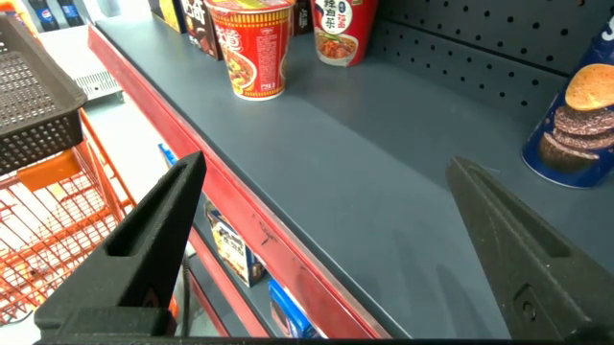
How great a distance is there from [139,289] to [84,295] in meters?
0.01

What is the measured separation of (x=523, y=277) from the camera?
0.08m

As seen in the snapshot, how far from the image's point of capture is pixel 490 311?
17.3cm

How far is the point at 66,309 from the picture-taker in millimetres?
64

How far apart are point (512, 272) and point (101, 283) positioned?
0.339ft

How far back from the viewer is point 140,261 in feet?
0.25

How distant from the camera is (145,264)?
3.00 inches

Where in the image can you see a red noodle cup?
(253, 48)

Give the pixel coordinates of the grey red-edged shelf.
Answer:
(384, 192)

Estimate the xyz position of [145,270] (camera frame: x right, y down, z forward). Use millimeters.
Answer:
(-39, 24, 76)

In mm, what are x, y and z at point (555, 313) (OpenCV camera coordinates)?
(57, 32, 70)

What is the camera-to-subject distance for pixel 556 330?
0.228 feet

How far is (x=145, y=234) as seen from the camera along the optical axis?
0.09 m

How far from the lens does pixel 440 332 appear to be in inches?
6.56
